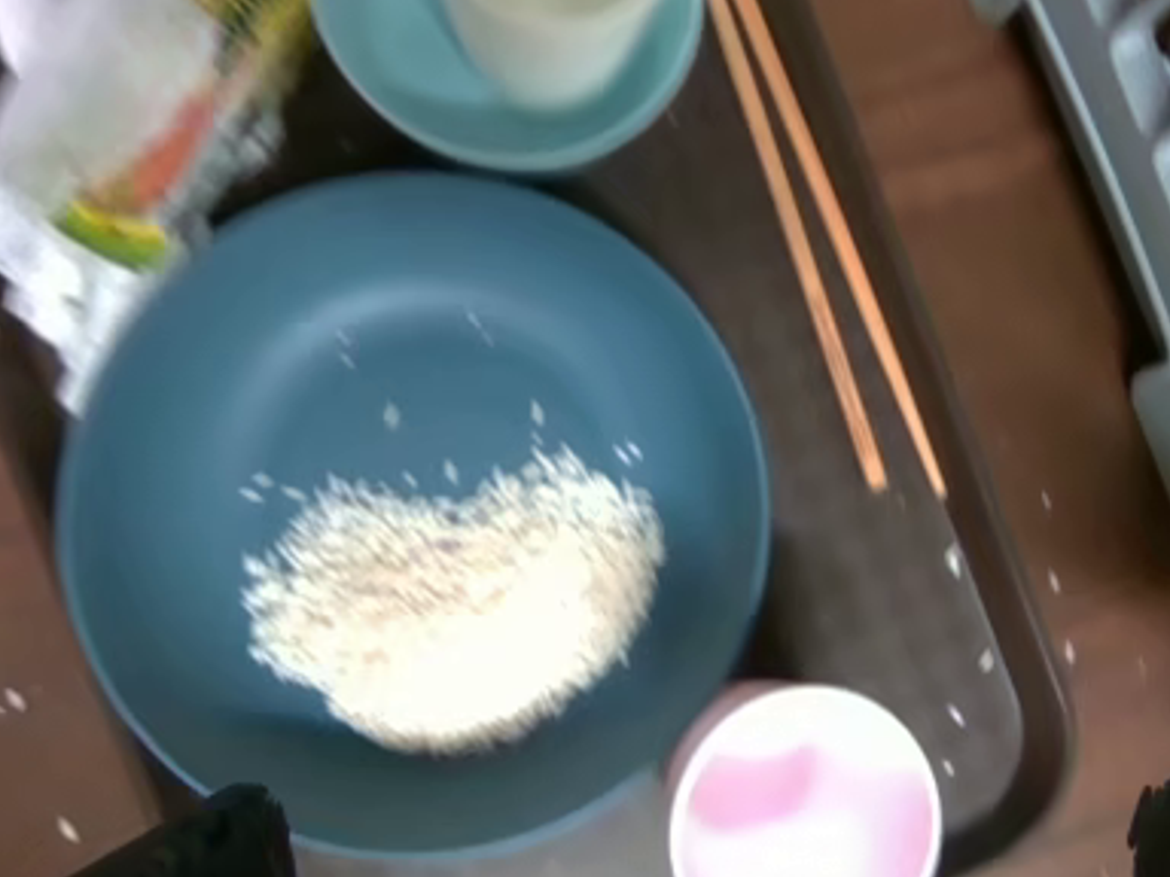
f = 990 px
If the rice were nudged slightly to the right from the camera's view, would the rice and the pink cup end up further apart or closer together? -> closer together
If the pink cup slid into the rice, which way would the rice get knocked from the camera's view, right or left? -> left
